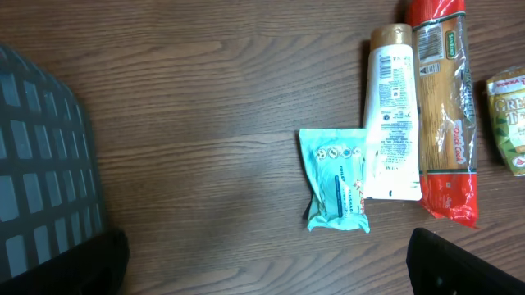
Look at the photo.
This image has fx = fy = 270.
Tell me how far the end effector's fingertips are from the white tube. 28.2 cm
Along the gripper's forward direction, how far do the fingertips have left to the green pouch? 25.6 cm
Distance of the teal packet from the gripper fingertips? 23.8 cm
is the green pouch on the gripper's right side Yes
